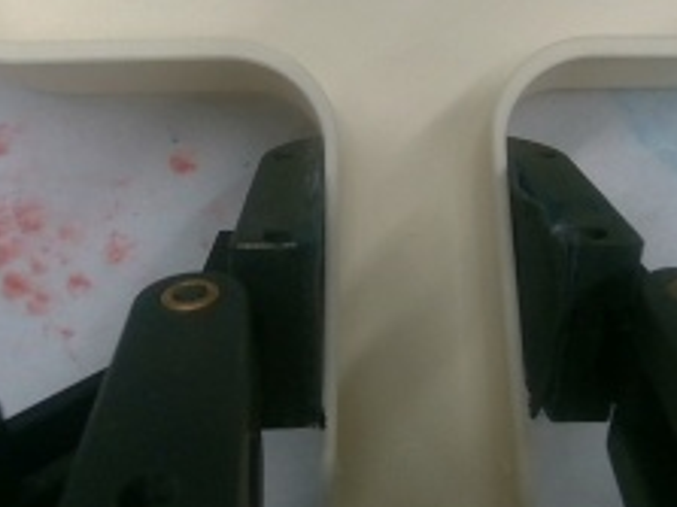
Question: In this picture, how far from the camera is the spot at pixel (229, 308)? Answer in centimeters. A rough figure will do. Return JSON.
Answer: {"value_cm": 7}

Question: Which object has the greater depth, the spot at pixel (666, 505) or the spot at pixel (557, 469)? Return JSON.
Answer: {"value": "spot at pixel (557, 469)"}

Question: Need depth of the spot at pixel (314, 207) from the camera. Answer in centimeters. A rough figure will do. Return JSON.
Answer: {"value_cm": 8}

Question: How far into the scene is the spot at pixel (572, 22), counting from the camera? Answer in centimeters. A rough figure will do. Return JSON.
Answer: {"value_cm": 11}

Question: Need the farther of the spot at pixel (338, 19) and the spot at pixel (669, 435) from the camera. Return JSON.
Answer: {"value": "spot at pixel (338, 19)"}

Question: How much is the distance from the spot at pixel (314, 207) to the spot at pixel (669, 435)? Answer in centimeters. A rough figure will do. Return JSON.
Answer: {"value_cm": 5}

